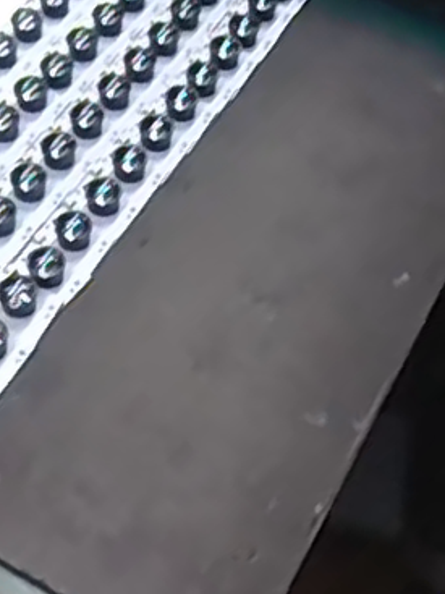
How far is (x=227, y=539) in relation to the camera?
0.502 metres

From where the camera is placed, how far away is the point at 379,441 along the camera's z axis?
1101 mm

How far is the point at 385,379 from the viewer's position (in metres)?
0.567

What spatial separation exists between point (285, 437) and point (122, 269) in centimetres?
14.6

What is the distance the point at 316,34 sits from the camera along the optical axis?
0.723 metres

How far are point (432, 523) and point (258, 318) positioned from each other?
56.1cm

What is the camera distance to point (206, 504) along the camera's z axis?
51.3 centimetres

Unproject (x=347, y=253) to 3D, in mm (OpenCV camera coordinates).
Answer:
(77, -27, 630)

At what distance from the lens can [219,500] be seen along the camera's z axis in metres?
0.516

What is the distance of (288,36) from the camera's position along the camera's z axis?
0.726 m

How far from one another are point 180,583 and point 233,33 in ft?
1.341

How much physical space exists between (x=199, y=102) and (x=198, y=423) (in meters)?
0.242

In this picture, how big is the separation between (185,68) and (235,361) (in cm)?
22.1

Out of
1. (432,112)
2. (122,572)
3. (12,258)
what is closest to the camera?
(122,572)

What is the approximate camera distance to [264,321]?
0.615m

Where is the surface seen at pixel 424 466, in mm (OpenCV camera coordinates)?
(221, 187, 1111)

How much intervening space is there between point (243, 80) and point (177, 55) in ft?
0.171

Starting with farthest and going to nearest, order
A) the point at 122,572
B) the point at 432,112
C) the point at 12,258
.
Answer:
the point at 432,112 > the point at 12,258 > the point at 122,572

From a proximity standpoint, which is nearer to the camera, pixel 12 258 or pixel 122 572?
pixel 122 572

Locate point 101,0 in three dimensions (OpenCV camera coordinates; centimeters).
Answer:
(-9.0, -21.8, 73.4)

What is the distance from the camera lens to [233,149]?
65.5 centimetres

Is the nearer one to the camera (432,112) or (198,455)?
(198,455)

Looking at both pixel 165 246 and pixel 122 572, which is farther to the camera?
pixel 165 246
